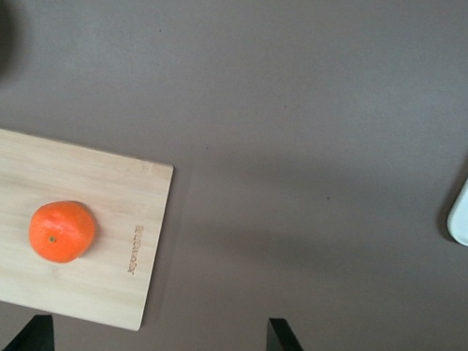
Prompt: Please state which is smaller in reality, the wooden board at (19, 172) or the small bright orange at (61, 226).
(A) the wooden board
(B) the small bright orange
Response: B

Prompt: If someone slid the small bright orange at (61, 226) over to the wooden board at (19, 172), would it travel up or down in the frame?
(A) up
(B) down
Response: A

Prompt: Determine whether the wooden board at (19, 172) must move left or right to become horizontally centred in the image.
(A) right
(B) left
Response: A

